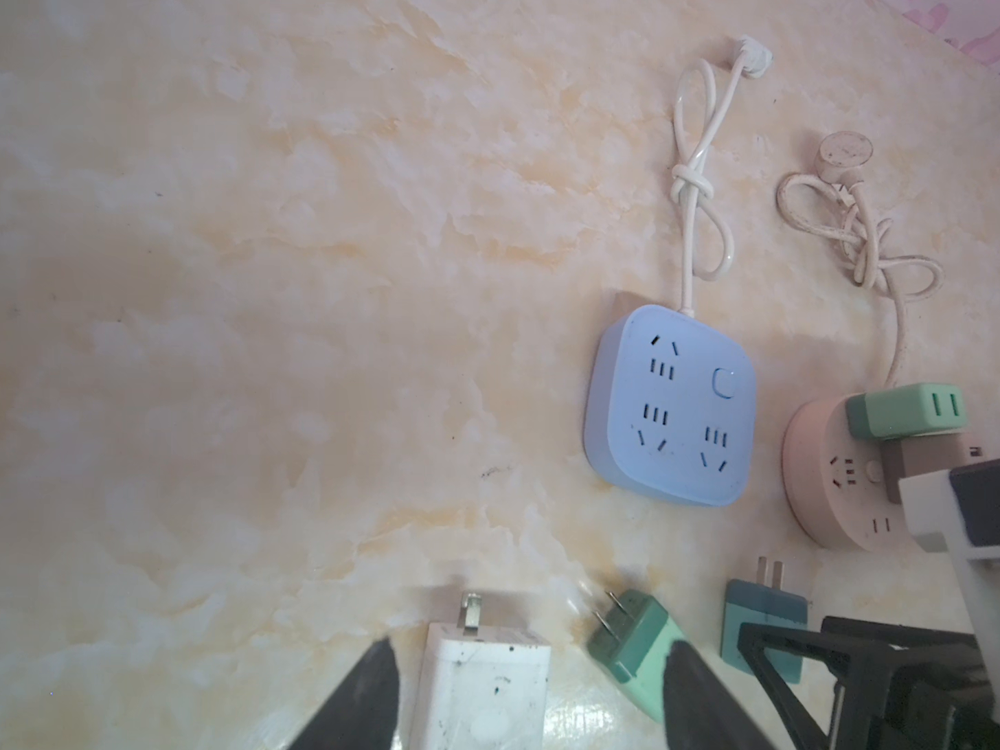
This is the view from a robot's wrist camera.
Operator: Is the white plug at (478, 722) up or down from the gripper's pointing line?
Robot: down
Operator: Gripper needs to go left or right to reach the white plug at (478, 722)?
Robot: left
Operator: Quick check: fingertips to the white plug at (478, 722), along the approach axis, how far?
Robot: ~5.5 centimetres
